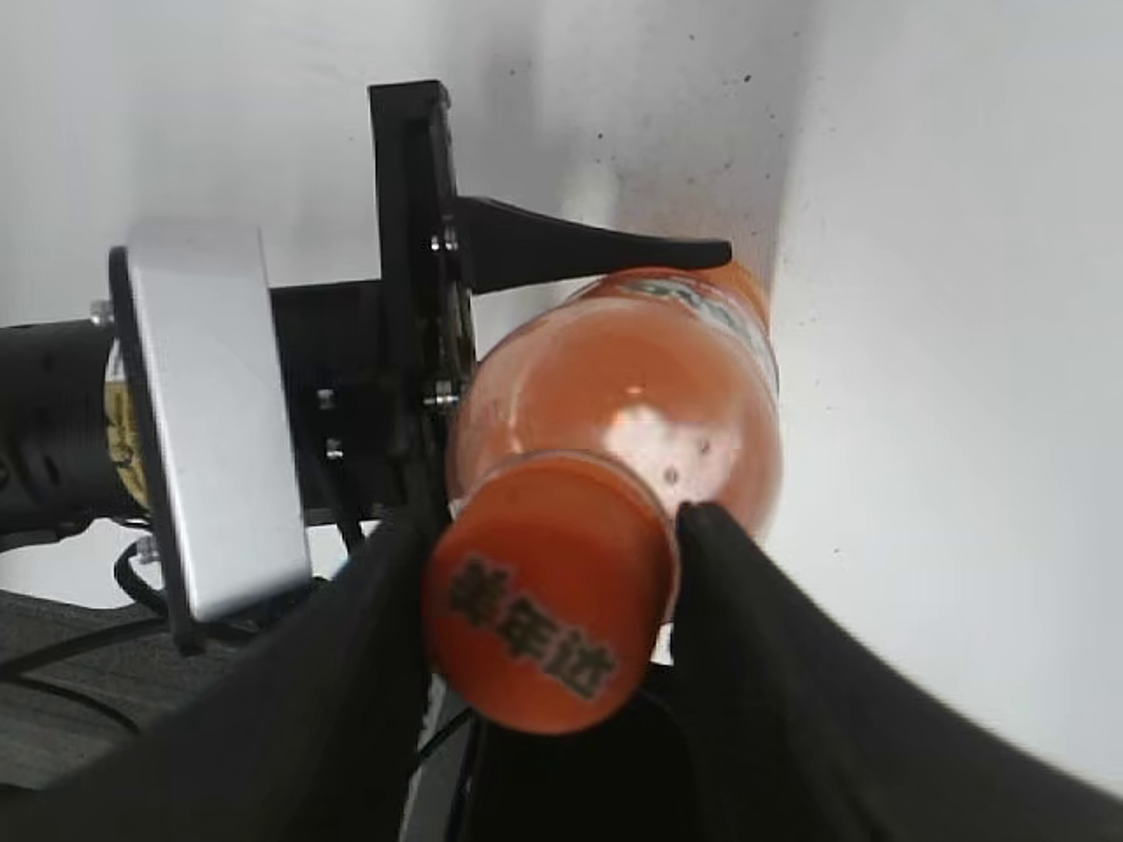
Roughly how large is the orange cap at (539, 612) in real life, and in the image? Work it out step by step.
Real size ≈ 3.5 cm
Endpoints: (498, 721), (598, 458)
Size in the image = √((598 − 498)² + (721 − 458)²) = 281 px
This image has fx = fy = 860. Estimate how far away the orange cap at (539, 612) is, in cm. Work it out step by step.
Distance from the camera = focal length × real size ÷ size in the image = 860 × 3.5 ÷ 281 = 10.7 cm
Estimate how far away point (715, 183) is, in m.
0.310
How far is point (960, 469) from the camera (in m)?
0.309
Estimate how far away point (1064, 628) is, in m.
0.315
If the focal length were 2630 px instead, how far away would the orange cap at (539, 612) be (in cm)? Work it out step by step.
Distance from the camera = focal length × real size ÷ size in the image = 2630 × 3.5 ÷ 281 = 32.8 cm
